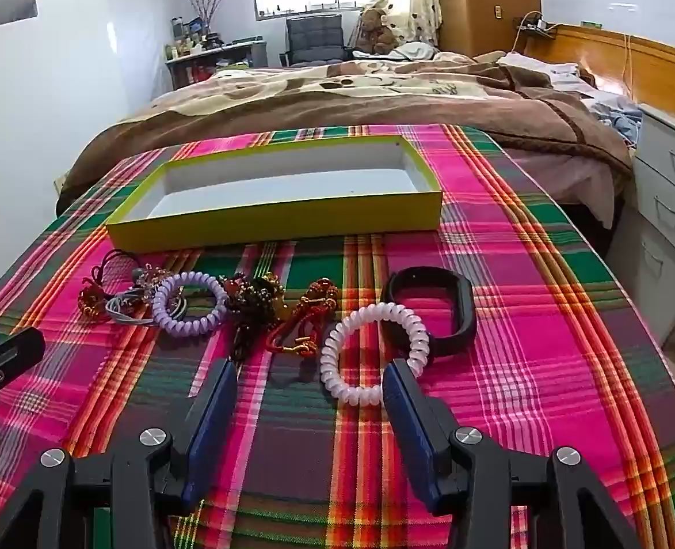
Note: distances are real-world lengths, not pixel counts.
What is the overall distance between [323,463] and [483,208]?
25.4 cm

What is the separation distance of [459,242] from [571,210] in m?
0.940

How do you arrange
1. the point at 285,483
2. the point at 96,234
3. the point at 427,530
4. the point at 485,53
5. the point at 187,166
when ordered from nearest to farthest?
the point at 427,530 < the point at 285,483 < the point at 96,234 < the point at 187,166 < the point at 485,53

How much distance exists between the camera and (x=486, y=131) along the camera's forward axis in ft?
2.498

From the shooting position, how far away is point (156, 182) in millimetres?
350

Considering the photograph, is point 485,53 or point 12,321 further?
point 485,53

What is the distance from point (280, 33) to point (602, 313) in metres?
3.160

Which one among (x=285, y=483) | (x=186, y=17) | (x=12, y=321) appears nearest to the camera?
(x=285, y=483)

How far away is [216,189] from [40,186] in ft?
5.099

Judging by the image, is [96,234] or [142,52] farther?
[142,52]

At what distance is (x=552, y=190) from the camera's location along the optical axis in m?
0.778

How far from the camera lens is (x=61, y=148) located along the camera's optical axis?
1.318 m

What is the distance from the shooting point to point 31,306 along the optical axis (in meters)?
0.226

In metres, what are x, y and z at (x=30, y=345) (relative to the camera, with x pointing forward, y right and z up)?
(0.118, -0.144, -0.034)

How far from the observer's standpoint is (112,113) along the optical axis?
66.64 inches

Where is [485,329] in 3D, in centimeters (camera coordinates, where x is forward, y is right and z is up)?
(19.2, 8.6, -3.1)

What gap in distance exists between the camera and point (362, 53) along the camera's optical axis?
232.8 centimetres

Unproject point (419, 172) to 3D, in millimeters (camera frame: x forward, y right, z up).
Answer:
(313, 77, 94)

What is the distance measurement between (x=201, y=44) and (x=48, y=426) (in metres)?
3.061

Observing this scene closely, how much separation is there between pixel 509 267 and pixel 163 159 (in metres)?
0.499

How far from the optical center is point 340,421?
15.3cm

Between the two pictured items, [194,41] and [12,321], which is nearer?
[12,321]

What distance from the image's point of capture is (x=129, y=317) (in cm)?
19.1
